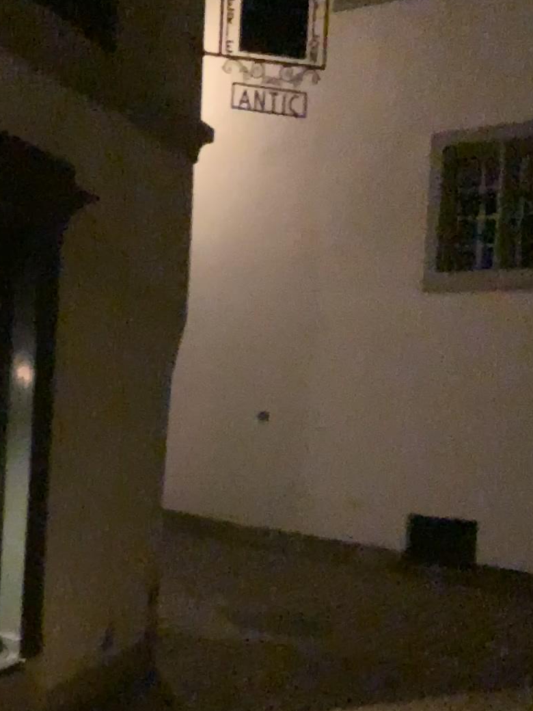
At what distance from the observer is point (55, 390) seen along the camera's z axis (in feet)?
15.4

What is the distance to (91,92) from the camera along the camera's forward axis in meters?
4.90

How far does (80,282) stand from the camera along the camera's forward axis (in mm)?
4815

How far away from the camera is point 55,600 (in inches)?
187

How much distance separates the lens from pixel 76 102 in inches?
188
